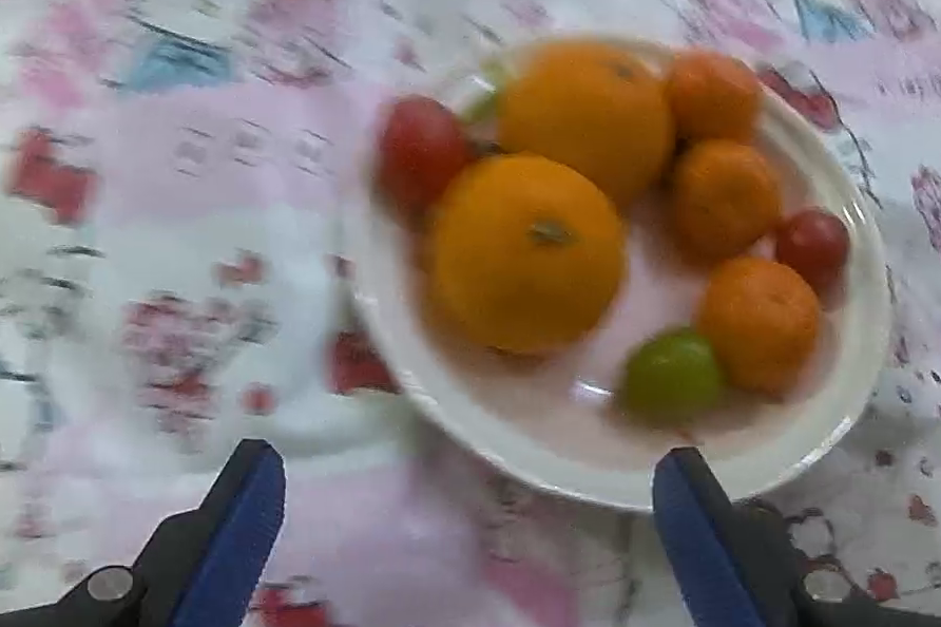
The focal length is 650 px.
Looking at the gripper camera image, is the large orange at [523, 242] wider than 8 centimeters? No
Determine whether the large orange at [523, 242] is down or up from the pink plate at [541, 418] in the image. Up
